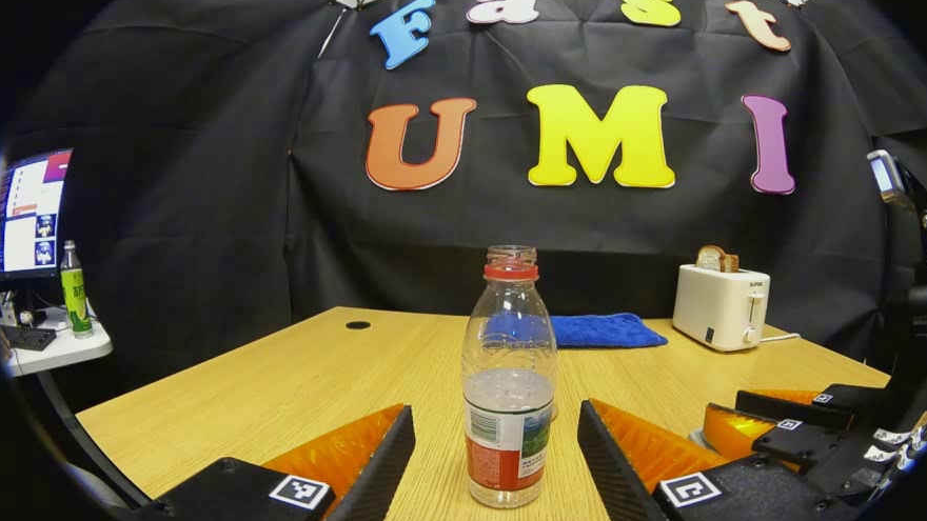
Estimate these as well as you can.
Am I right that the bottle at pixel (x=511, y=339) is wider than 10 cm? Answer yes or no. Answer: no
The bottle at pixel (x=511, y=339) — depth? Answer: That's 16.8 cm.
